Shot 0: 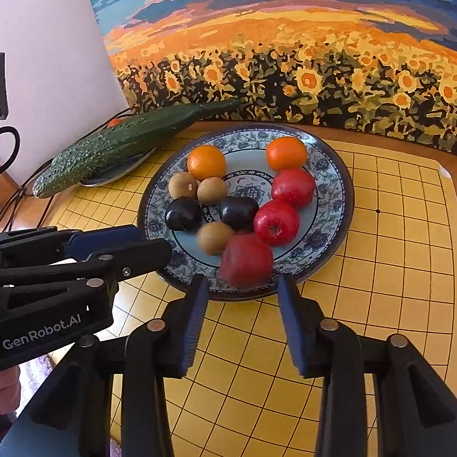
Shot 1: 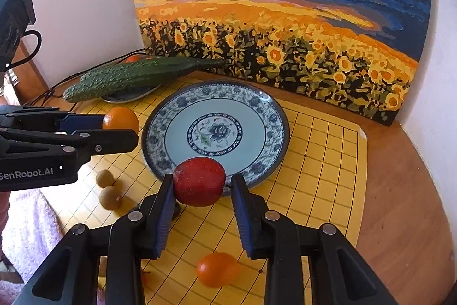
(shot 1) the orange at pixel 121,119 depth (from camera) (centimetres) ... 15.4
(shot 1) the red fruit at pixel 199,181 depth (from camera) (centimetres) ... 10.3
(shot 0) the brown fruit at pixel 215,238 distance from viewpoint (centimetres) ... 15.7
